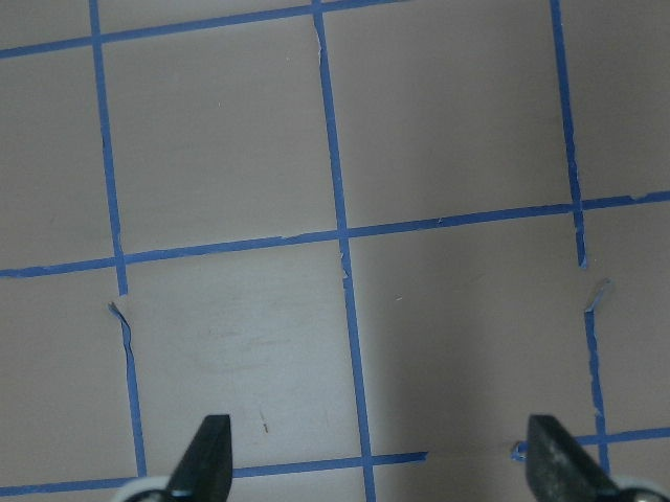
[request] From where this photo was taken, how far away is the surface at (312, 156)?
(A) 104.7 centimetres
(B) 50.6 centimetres
[reply] (B)
[request] What's the range from the camera to the surface at (575, 71)?
(A) 24.8 centimetres
(B) 97.8 centimetres
(C) 49.2 centimetres
(D) 194.5 centimetres
[reply] (C)
[request] depth of the surface at (580, 346)
(A) 147.6 centimetres
(B) 49.4 centimetres
(C) 85.4 centimetres
(D) 28.5 centimetres
[reply] (B)
[request] Tell me the distance from the viewpoint to the surface at (84, 368).
(A) 52.0 centimetres
(B) 27.3 centimetres
[reply] (A)
[request] Work out how far the surface at (475, 85) is from the camera's viewpoint.
(A) 49.7 centimetres
(B) 24.9 centimetres
(C) 99.3 centimetres
(D) 12.5 centimetres
[reply] (A)
[request] Estimate how far from the lens the surface at (180, 142) is.
(A) 32.1 centimetres
(B) 51.3 centimetres
[reply] (B)
[request] distance camera the surface at (56, 303)
(A) 52.1 centimetres
(B) 16.8 centimetres
(C) 29.6 centimetres
(D) 9.6 centimetres
[reply] (A)
